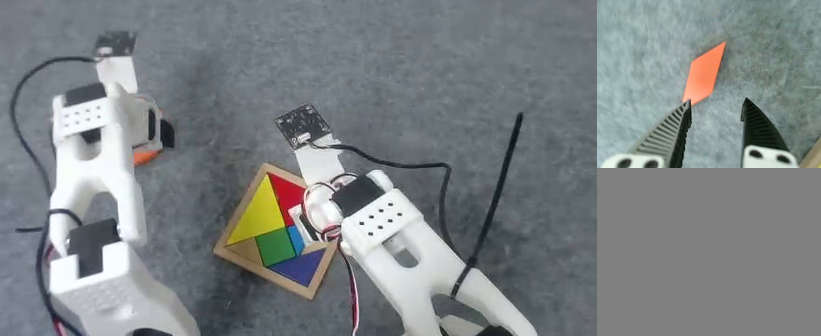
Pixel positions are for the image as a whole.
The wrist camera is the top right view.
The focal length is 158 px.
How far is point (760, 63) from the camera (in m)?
0.149
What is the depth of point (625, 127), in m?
0.169
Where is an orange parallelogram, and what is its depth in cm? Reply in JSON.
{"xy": [703, 73], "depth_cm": 14.3}
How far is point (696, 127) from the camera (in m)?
0.166
